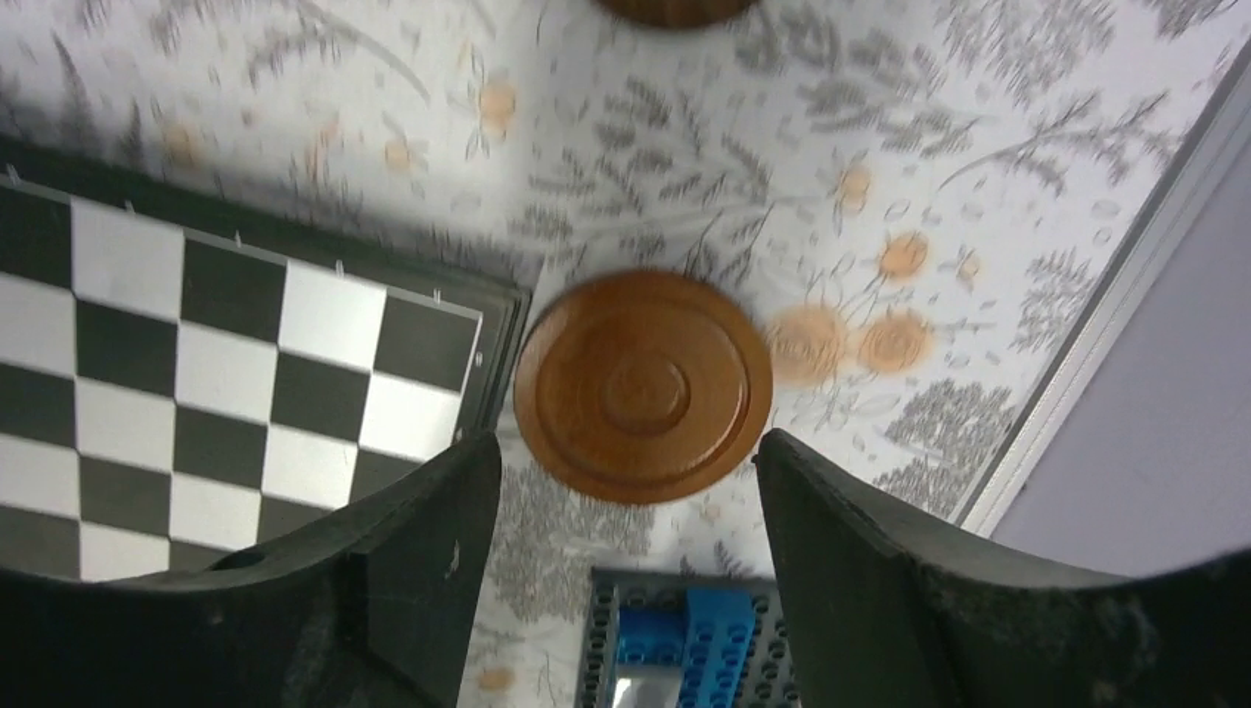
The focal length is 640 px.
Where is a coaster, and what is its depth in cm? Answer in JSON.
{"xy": [645, 375], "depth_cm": 27.0}
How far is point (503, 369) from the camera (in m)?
0.25
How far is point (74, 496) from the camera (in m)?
0.27
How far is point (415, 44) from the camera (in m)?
0.22
